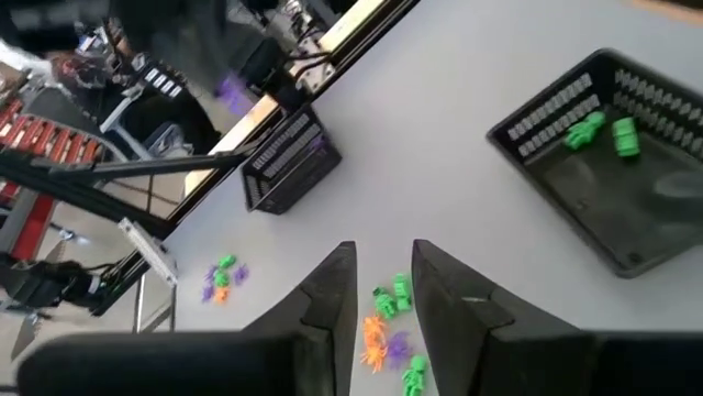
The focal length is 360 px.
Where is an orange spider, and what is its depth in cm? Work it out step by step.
Pixel: (375, 326)
Edge pixels: (374, 316), (374, 344)
Apparent span = 344 - 316 = 28 px
Actual span: about 2.7 cm
Distance = focal length * actual span / apparent span = 360 * 2.7 / 28 = 34.7 cm
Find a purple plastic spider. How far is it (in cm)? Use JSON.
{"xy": [240, 275], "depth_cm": 52.7}
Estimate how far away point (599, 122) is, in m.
0.301
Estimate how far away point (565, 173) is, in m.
0.309
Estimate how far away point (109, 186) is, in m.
0.618
